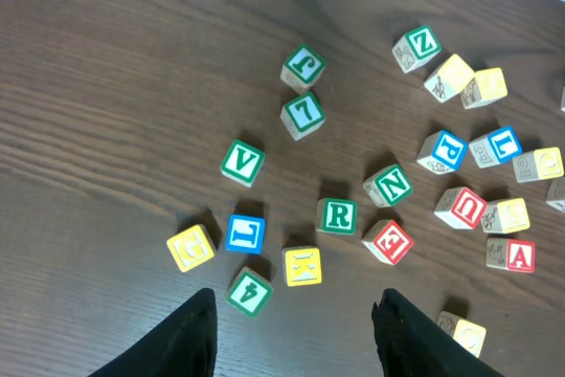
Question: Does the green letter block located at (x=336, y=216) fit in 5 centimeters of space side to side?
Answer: yes

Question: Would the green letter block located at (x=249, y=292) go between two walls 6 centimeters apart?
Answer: yes

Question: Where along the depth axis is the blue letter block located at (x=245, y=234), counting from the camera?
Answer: approx. 28.9 centimeters

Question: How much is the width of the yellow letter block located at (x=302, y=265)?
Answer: approx. 3.1 centimeters

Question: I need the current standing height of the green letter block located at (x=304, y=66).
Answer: approx. 3.0 centimeters

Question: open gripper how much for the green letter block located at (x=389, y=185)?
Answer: approx. 3.7 centimeters

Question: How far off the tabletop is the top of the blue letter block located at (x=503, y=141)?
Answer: approx. 3.0 centimeters

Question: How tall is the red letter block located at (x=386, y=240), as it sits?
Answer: approx. 3.0 centimeters

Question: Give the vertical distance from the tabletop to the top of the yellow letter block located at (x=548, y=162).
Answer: approx. 3.0 centimeters

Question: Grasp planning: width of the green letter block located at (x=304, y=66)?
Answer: approx. 3.3 centimeters

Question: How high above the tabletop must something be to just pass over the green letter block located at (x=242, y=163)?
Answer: approx. 3.0 centimeters

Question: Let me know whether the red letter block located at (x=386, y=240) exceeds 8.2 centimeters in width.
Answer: no

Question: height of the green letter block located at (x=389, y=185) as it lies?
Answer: approx. 3.0 centimeters

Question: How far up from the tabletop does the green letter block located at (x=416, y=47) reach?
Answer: approx. 3.0 centimeters

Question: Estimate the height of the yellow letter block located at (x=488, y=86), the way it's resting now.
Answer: approx. 3.0 centimeters

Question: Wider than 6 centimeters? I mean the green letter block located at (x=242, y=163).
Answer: no

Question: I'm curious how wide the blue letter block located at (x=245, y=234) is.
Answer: approx. 3.1 centimeters

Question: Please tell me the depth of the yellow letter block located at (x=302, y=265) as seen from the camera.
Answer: approx. 29.3 centimeters

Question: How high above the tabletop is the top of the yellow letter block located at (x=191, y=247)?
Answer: approx. 3.1 centimeters

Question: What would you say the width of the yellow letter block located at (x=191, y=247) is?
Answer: approx. 3.2 centimeters

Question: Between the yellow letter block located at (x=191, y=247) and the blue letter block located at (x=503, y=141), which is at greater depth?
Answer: the blue letter block

